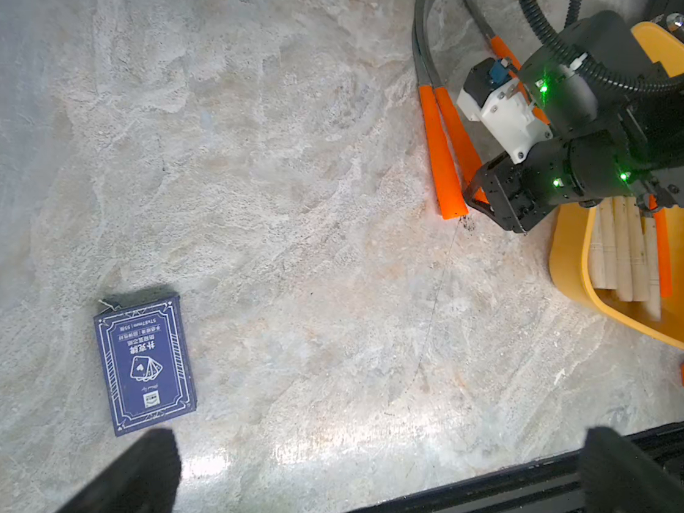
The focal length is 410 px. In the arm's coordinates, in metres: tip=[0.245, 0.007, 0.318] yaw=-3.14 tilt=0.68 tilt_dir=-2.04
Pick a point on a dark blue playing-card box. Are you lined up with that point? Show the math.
Dark blue playing-card box: pixel (139, 335)
Going straight down, the gripper lands at: (263, 308)
Error right in the picture: about -0.099 m
Error up in the picture: about -0.015 m
Picture right, in the arm's axes = (cos(yaw), sin(yaw)) = (cos(-3.14), sin(-3.14)) = (-1.000, -0.002)
Picture up, in the arm's axes = (-sin(yaw), cos(yaw)) = (0.002, -1.000)
Move = error right * picture right + error up * picture up = -0.099 * (-1.000, -0.002) + (-0.015) * (0.002, -1.000) = (0.099, 0.015) m
Target = tip + move = (0.245, 0.007) + (0.099, 0.015) = (0.344, 0.022) m
Distance to move = sqrt(0.099^2 + 0.015^2) = 0.100 m
Lined up (within 0.02 m)? 0.100 >= 0.02, so no
